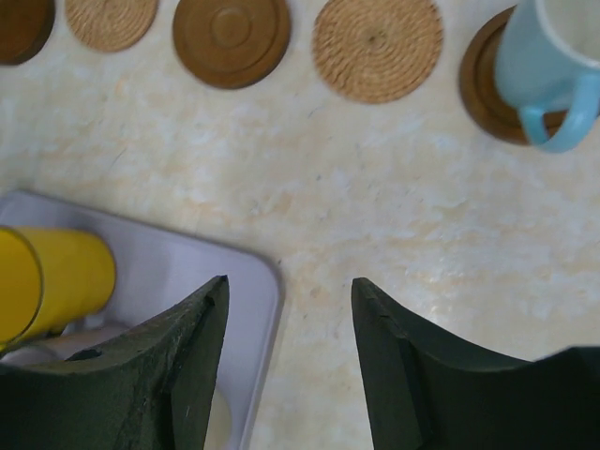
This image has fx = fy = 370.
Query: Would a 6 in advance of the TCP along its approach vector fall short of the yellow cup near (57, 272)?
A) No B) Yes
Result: A
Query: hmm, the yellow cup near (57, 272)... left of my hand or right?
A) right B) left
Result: B
